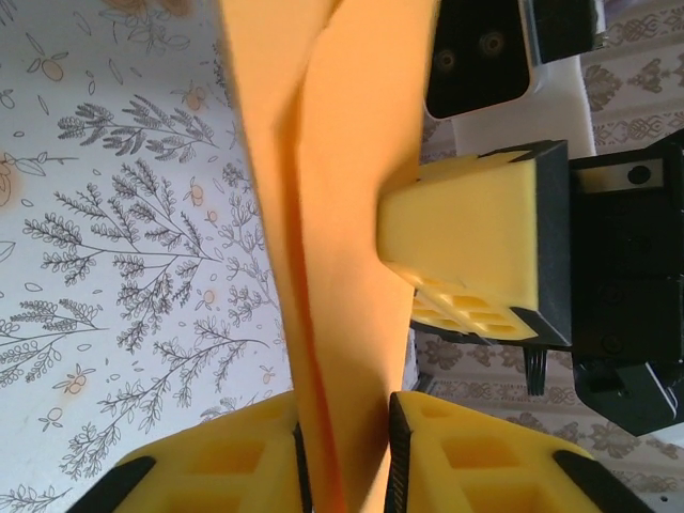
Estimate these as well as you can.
Question: If you measured from the camera, would the folded layers @ (342, 214) or the spot at pixel (440, 363) be closer?
Answer: folded layers @ (342, 214)

Question: If you measured from the camera, would the spot at pixel (600, 333) or the spot at pixel (270, 412) be closer?
Answer: spot at pixel (270, 412)

Question: If you measured from the camera, would the spot at pixel (43, 348) or the spot at pixel (288, 309) be closer?
Answer: spot at pixel (288, 309)

Question: I'd like the distance from the camera to the spot at pixel (73, 124). [meters]
Answer: 0.201

Question: Tell me if the spot at pixel (138, 321) is nearer to the camera than 0.1 meters. (yes/no)
Answer: No.

